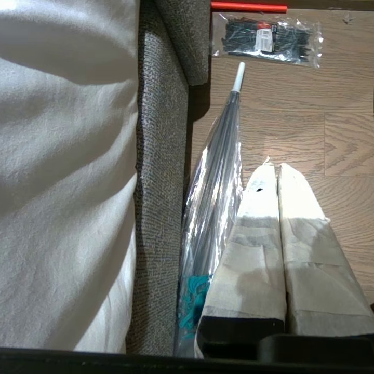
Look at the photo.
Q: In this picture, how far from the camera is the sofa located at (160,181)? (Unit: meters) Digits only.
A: 0.423
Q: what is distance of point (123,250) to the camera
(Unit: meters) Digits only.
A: 0.313
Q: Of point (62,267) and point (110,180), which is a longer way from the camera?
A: point (110,180)
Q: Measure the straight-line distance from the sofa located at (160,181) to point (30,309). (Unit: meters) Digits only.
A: 0.243
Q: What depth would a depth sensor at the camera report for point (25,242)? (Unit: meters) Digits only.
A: 0.198
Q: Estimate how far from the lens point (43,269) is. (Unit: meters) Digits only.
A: 0.211
